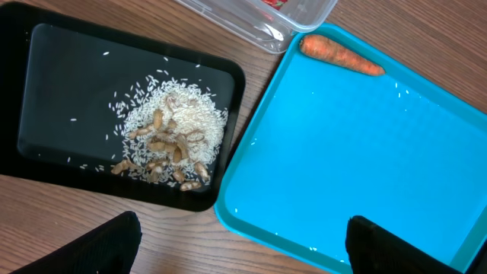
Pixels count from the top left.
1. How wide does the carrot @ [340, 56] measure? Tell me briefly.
Just about 0.022 m.
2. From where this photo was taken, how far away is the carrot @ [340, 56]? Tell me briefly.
About 0.305 m.
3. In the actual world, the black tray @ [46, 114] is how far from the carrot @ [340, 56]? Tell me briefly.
Just about 0.372 m.
